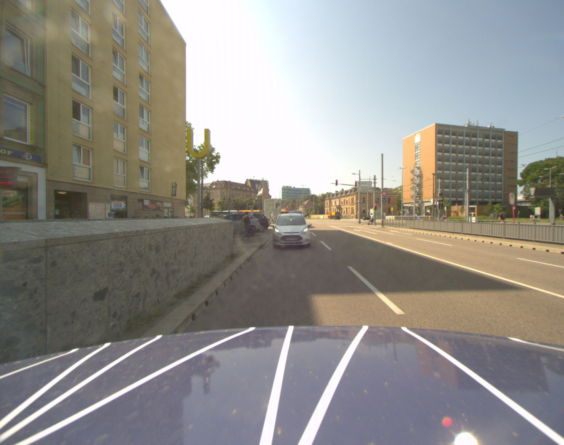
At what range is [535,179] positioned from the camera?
216 feet

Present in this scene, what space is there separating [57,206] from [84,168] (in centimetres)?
331

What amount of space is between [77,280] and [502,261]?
35.3ft

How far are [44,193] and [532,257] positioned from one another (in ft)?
75.7

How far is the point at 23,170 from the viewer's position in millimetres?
11400

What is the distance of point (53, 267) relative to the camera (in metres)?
2.00

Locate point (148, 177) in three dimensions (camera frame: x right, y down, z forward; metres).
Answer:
(-12.30, -4.14, 20.76)

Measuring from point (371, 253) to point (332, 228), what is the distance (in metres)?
13.7

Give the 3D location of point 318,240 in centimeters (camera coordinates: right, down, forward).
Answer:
(224, 109, 1313)

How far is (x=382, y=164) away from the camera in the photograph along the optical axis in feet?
86.9

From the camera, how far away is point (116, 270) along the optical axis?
2.67m

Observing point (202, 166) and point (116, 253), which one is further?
point (202, 166)

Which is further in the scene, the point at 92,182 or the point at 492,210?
the point at 492,210

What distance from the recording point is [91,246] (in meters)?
2.50

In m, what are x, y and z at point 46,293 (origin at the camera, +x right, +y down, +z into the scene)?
(-1.97, 0.60, 1.95)

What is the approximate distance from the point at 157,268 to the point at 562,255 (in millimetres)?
13733

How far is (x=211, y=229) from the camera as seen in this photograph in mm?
5663

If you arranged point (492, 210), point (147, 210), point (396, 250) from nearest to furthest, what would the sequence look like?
1. point (396, 250)
2. point (147, 210)
3. point (492, 210)

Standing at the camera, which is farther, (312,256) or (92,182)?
(92,182)

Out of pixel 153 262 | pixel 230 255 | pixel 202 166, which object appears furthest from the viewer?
pixel 202 166

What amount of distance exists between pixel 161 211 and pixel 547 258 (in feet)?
88.4

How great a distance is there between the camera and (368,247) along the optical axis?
406 inches

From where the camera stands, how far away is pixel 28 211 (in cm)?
1182
